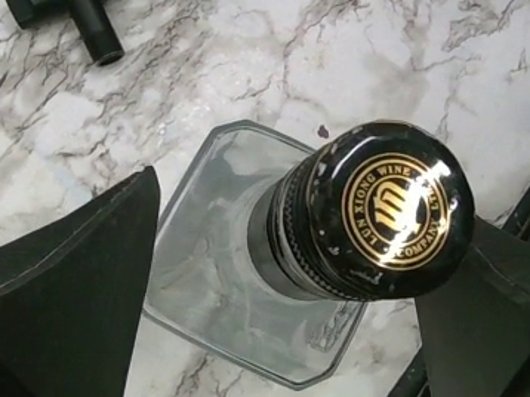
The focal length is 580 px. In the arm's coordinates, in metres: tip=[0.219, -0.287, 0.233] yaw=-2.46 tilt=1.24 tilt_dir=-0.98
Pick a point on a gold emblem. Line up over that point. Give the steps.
Gold emblem: at (394, 196)
Spot straight below the gripper: (279, 187)
Gap right in the picture ≈ 0.004 m
Gap up in the picture ≈ -0.015 m
Picture right, in the arm's axes = (cos(yaw), sin(yaw)) = (cos(-2.46), sin(-2.46)) = (-0.777, -0.630)
Picture up, in the arm's axes = (-sin(yaw), cos(yaw)) = (0.630, -0.777)
Move = gap right * picture right + gap up * picture up = 0.004 * (-0.777, -0.630) + (-0.015) * (0.630, -0.777) = (-0.013, 0.009) m
Goal = tip + move = (0.219, -0.287) + (-0.013, 0.009) = (0.206, -0.278) m
Distance to move = sqrt((-0.013)^2 + 0.009^2) = 0.016 m
Lined up before moving (within 0.02 m)? 0.016 < 0.02, so yes
